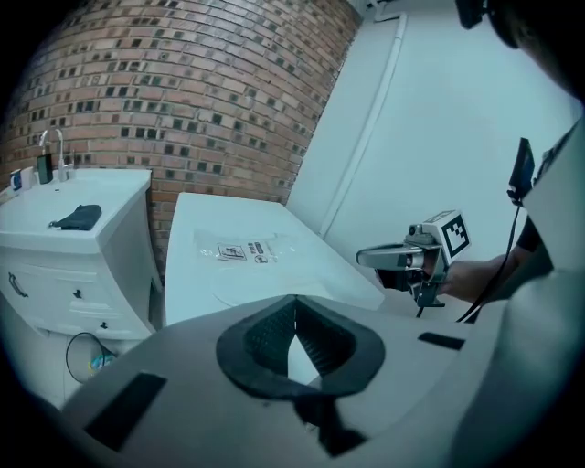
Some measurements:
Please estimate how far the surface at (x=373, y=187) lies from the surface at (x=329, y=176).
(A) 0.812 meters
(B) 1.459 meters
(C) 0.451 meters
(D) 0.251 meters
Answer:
(D)
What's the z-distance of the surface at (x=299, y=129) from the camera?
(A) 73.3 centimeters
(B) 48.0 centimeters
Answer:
(A)
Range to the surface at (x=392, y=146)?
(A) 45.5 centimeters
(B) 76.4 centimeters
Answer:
(A)
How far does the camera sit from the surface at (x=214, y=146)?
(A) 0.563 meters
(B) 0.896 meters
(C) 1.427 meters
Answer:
(A)
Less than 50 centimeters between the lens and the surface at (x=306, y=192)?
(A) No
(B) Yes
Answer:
(A)
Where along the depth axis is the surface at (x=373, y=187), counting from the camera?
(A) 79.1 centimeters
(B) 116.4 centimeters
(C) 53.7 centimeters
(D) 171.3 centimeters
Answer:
(C)
